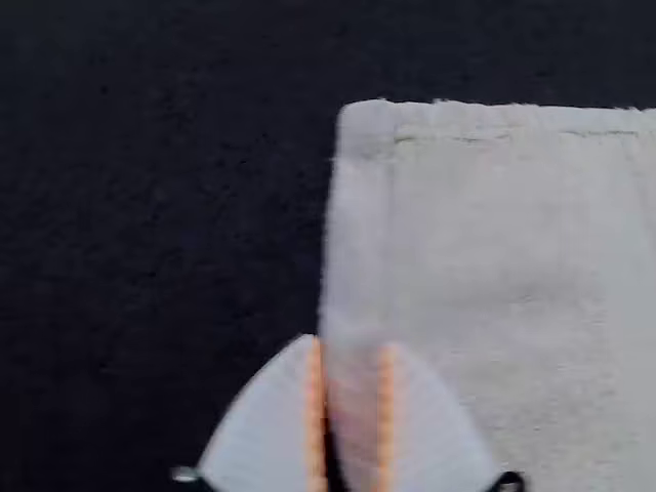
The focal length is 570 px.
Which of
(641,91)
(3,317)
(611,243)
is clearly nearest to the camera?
(3,317)

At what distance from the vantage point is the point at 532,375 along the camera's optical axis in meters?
0.11

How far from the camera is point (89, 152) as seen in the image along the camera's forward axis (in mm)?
125

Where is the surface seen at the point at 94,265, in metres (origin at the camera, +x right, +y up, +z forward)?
(-0.057, -0.002, 0.113)

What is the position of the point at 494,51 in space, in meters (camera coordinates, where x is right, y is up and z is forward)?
(0.040, 0.058, 0.147)

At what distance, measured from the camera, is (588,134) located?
140 millimetres

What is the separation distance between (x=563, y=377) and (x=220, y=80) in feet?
0.36

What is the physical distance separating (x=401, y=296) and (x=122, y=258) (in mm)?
61

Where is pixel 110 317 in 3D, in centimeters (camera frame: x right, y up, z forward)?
(-5.1, -1.3, 10.9)

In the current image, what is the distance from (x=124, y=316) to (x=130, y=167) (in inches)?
1.45

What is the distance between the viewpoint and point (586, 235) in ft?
0.42

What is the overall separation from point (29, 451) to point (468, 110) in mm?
135

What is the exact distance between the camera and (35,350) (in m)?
0.10

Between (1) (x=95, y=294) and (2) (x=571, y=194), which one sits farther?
(2) (x=571, y=194)

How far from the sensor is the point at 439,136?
0.445 feet

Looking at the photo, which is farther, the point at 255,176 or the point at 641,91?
the point at 641,91

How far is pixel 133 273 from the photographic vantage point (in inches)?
4.47

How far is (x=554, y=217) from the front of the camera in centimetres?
12.8

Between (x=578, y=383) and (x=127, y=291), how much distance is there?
0.10 metres

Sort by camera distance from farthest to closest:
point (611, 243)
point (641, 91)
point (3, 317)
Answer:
1. point (641, 91)
2. point (611, 243)
3. point (3, 317)

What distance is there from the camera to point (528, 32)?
0.15 m

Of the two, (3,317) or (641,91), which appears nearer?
(3,317)

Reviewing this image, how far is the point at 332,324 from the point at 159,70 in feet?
0.27
